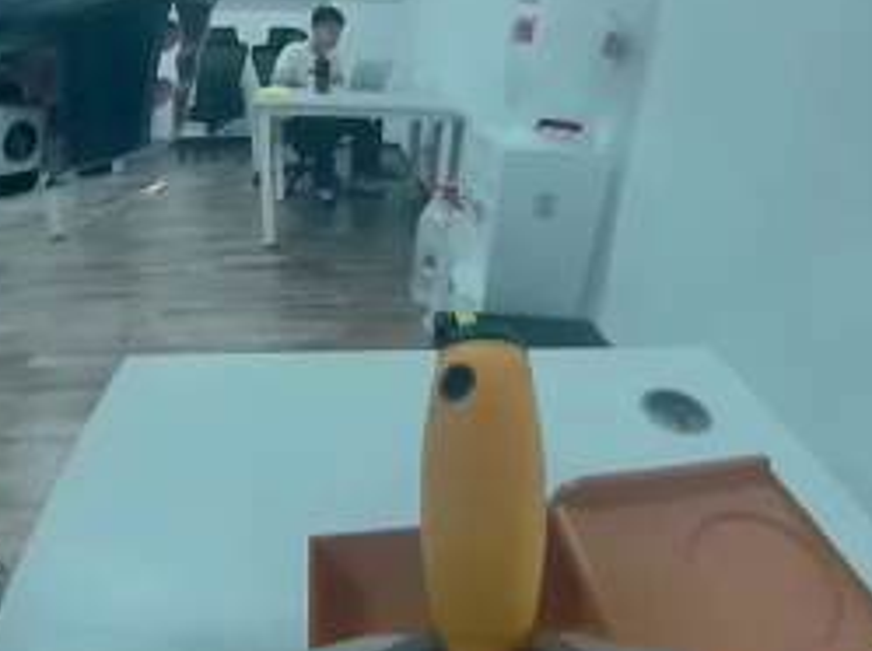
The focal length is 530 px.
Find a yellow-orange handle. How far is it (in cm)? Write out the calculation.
Location: (485, 432)
Opposite edges: (425, 561), (541, 561)
Size in pixels = 541 − 425 = 116 px
Actual size ≈ 2.4 cm
Distance from the camera = focal length × actual size / size in pixels = 530 × 2.4 / 116 = 11.0 cm
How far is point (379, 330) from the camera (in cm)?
206.8
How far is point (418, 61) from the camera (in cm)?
355.2
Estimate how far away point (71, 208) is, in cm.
272.3
